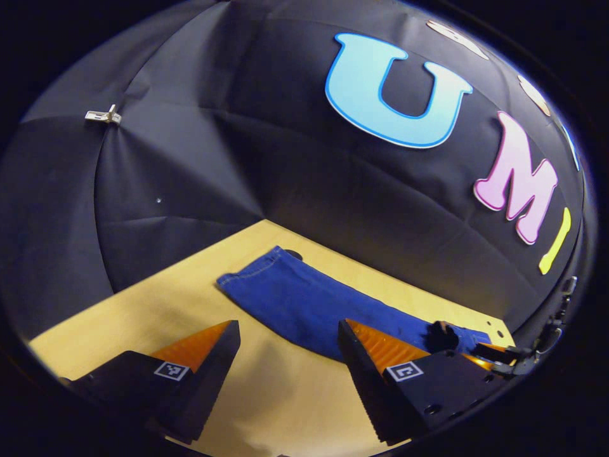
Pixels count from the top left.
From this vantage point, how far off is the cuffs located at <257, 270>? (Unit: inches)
Around 14.6 in.

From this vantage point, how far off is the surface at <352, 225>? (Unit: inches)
Around 20.2 in.

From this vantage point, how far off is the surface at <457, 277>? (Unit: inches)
Around 18.5 in.

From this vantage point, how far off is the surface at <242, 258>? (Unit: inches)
Around 15.8 in.

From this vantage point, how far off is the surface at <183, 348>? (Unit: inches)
Around 3.4 in.

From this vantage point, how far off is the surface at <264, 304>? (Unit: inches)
Around 11.5 in.

